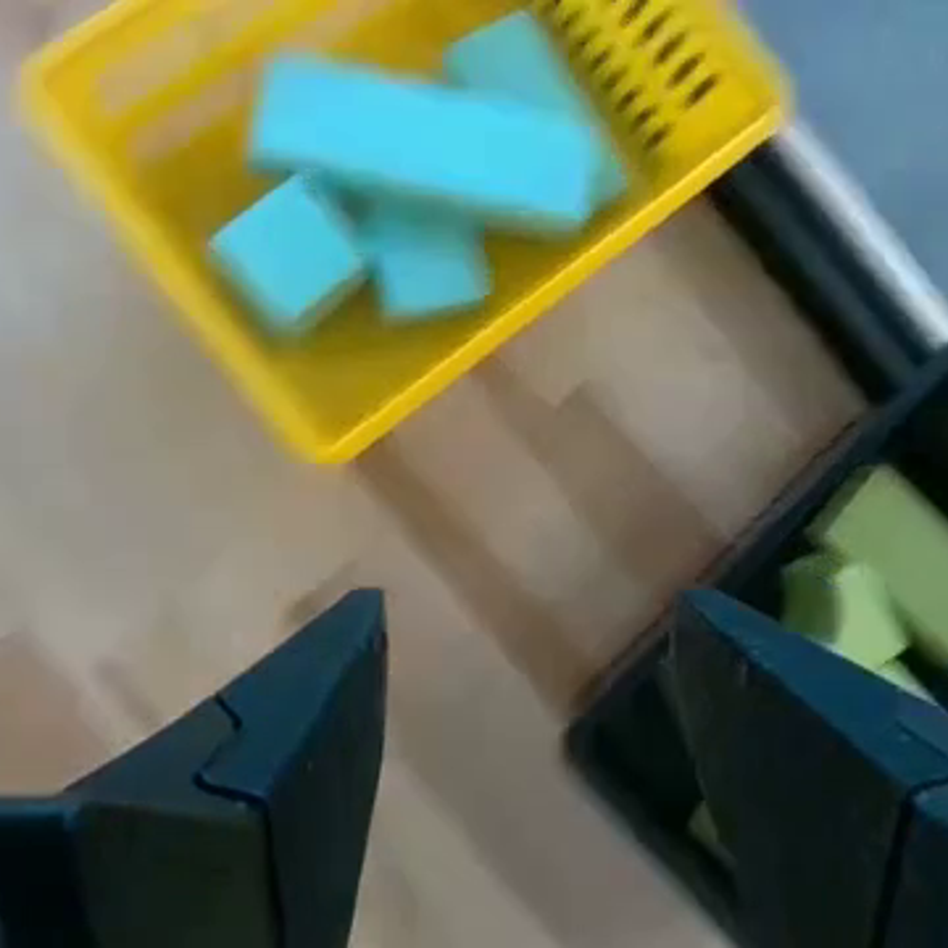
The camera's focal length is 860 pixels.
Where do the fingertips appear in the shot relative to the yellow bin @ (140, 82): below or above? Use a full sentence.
In the shot, the fingertips are below the yellow bin @ (140, 82).

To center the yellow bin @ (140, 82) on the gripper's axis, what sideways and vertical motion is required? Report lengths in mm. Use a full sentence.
The in-plane displacement from the gripper axis to the yellow bin @ (140, 82) amounts to 100 mm to the left and 75 mm up.

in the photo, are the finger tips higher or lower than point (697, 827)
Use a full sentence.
The finger tips are higher in the photo.

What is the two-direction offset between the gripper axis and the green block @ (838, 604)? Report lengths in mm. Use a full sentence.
In the gripper's own frame, pointing the fingers straight at the green block @ (838, 604) calls for a shift of 94 mm to the right and 60 mm down.

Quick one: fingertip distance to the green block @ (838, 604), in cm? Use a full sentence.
The gap between the jaw tips and the green block @ (838, 604) is about 15.8 cm.

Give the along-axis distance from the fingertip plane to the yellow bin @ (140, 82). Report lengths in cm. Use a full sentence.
Ignoring sideways offset, the yellow bin @ (140, 82) is ahead of the fingertips along the tool axis by 16.5 cm.

